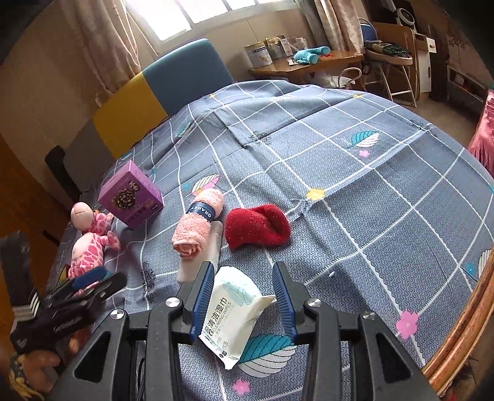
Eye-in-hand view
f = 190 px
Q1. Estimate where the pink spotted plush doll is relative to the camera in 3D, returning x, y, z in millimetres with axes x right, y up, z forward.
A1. (-362, -60, 340)

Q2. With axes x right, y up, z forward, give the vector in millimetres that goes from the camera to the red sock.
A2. (17, -14, 235)

